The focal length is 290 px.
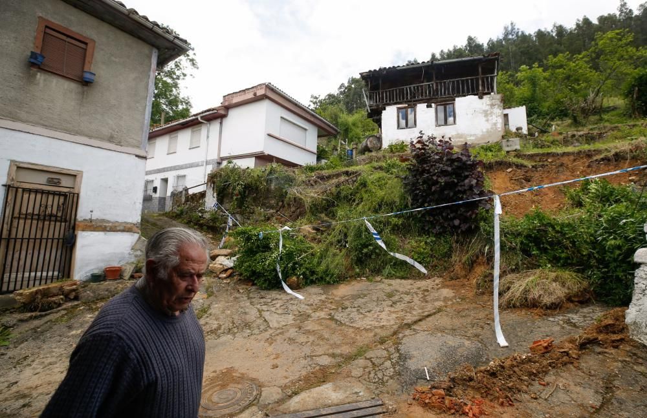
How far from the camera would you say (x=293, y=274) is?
6.46 metres

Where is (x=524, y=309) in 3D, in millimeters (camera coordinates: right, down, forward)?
(2811, 1412, 4059)

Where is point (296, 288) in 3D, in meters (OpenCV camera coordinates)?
(-0.58, 1.72, 6.26)

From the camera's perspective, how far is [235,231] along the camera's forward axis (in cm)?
718

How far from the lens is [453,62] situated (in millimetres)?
16797

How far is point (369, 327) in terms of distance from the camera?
4152mm

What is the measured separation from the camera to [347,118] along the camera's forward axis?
25.3m

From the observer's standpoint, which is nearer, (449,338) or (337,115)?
(449,338)

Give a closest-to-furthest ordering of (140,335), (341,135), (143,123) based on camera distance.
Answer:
(140,335)
(143,123)
(341,135)

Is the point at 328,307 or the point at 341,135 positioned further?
the point at 341,135

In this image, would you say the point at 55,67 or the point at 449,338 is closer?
the point at 449,338

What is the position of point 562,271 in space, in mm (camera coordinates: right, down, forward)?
(3532, 927, 4285)

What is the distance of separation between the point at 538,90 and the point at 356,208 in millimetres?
27746

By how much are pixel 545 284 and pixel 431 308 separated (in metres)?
1.60

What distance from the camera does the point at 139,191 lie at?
24.4ft

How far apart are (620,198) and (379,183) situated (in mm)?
5150

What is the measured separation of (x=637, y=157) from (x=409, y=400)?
37.6 ft

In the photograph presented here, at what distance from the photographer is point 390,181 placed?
8391 millimetres

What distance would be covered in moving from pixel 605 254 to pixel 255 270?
6.03 meters

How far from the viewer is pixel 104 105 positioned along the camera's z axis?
277 inches

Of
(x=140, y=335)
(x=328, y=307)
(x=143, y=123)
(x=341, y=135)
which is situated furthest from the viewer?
(x=341, y=135)

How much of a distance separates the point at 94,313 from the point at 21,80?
5005mm

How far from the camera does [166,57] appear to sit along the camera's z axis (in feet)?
28.0
